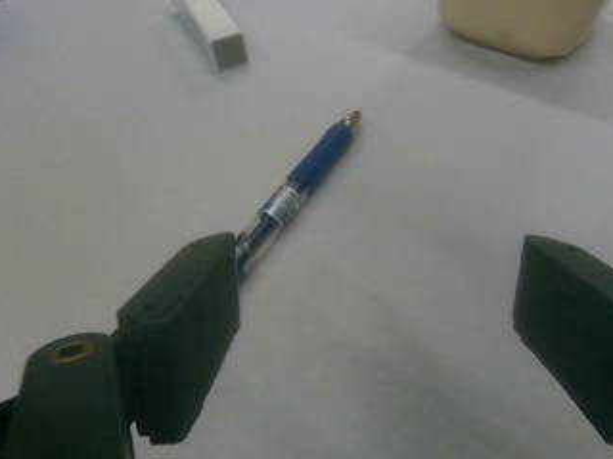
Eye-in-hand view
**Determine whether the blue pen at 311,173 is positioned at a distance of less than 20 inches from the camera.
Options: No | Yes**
Yes

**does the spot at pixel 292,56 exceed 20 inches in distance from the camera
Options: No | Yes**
No

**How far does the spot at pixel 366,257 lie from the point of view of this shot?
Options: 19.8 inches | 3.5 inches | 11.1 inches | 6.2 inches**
6.2 inches

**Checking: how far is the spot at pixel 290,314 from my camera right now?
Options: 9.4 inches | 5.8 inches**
5.8 inches

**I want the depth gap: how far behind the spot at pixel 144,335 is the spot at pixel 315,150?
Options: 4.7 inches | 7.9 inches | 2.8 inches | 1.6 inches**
4.7 inches

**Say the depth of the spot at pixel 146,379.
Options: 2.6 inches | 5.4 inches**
2.6 inches

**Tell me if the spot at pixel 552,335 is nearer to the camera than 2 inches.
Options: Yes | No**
No

